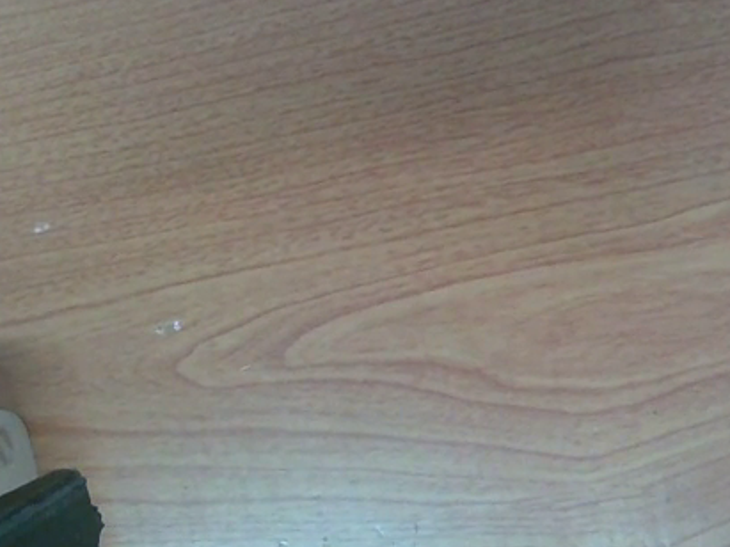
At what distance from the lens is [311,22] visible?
15.5 centimetres

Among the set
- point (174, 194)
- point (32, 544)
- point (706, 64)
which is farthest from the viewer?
point (174, 194)

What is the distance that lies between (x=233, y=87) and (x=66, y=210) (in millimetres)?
49

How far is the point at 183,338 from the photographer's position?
168 mm

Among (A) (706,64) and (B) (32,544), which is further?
(A) (706,64)

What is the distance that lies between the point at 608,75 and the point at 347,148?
59 millimetres

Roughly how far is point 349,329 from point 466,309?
0.027 m

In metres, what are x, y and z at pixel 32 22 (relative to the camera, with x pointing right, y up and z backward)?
(-0.075, 0.057, -0.165)

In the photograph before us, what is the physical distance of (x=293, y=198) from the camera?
160mm

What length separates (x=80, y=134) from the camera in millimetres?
166

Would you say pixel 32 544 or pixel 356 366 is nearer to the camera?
pixel 32 544

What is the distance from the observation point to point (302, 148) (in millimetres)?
158

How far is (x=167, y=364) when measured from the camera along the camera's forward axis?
0.170 m

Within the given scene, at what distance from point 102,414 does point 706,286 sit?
14.5cm

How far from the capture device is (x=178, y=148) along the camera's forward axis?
163mm

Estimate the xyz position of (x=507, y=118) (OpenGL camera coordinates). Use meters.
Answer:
(0.031, 0.034, -0.151)

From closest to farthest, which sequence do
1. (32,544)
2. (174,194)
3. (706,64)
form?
1. (32,544)
2. (706,64)
3. (174,194)

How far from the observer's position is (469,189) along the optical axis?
0.504ft

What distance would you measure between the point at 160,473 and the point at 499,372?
0.282ft

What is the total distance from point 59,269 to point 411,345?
0.279ft

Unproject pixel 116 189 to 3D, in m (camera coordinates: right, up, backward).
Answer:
(-0.057, 0.019, -0.166)

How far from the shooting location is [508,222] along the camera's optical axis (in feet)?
0.503

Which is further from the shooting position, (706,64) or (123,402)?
(123,402)
